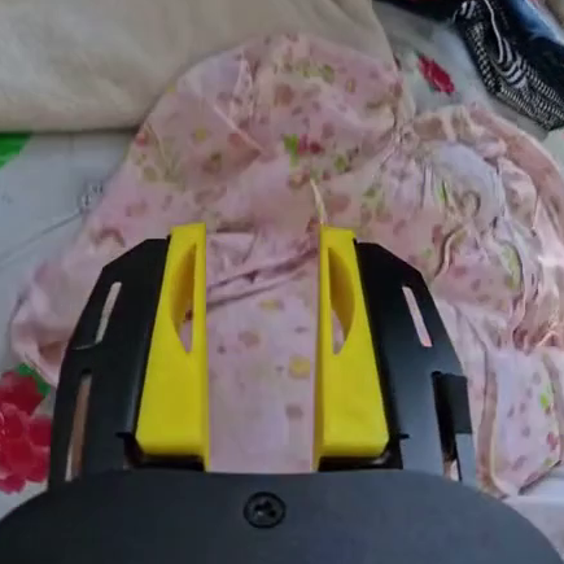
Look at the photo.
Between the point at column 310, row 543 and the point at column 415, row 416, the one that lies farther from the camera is the point at column 415, row 416.
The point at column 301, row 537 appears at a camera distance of 4.8 centimeters.
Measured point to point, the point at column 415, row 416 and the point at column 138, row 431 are 5.5 centimeters apart.
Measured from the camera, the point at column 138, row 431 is 6.6 centimeters away.
